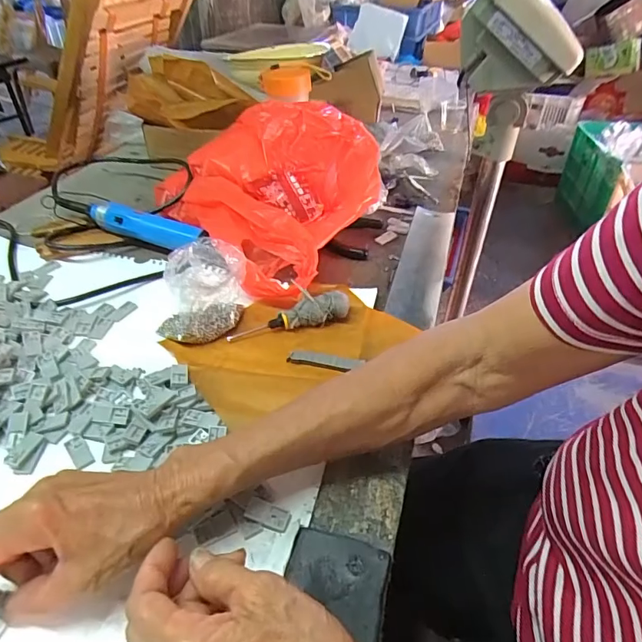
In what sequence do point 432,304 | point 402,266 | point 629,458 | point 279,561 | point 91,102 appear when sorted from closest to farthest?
1. point 629,458
2. point 279,561
3. point 432,304
4. point 402,266
5. point 91,102

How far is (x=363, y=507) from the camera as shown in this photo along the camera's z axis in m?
0.316

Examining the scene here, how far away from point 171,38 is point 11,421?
1.915m

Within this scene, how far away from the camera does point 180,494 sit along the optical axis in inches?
10.40

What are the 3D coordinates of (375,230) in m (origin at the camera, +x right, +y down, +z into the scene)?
(0.072, -0.119, 0.613)

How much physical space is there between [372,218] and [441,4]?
1260 mm

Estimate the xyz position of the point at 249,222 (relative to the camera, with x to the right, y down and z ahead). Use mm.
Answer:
(-83, -114, 537)

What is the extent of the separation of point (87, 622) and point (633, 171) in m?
1.876

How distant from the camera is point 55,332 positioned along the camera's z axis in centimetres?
44.5

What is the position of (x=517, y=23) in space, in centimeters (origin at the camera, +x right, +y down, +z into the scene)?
(23.8, -36.1, 56.2)

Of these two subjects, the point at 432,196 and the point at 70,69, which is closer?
the point at 432,196

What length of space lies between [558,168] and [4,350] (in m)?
2.621

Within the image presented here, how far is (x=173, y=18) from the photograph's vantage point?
175.9 centimetres

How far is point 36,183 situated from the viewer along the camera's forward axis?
1.076m

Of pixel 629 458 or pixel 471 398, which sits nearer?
pixel 629 458

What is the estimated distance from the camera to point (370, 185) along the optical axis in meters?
0.566

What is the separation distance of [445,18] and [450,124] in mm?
946

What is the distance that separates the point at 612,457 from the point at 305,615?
186 mm

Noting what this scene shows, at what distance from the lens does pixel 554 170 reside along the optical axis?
7.884ft

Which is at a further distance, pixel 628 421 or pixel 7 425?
pixel 7 425

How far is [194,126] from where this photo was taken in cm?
75.1

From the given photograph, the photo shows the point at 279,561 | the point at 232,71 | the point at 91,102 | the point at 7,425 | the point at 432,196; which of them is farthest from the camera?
the point at 91,102

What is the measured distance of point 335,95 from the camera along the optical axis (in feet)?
2.854
